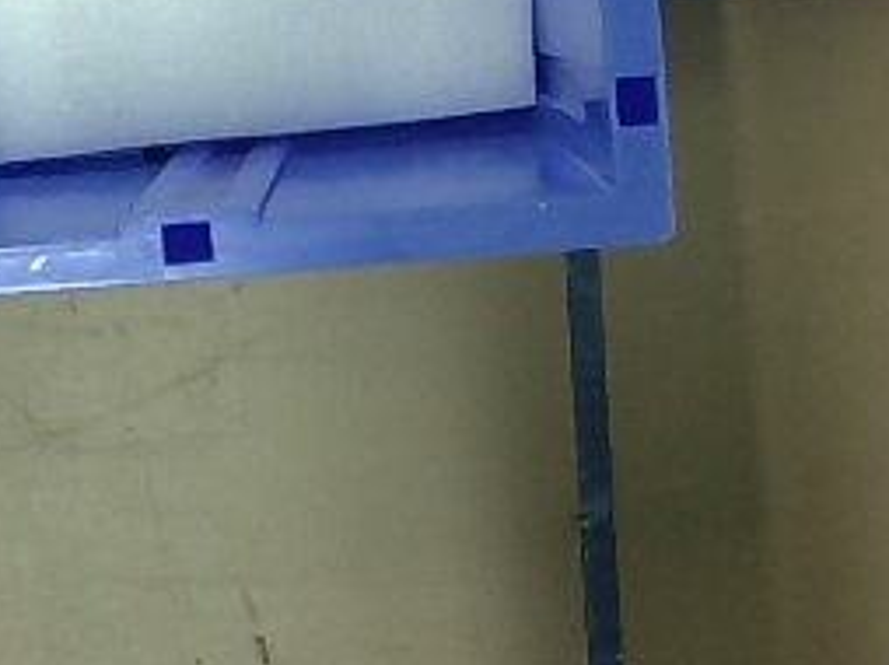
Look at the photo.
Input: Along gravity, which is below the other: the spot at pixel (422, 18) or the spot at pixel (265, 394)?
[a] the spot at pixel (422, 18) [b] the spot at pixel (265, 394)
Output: [b] the spot at pixel (265, 394)
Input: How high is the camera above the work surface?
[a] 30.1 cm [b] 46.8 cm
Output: [b] 46.8 cm
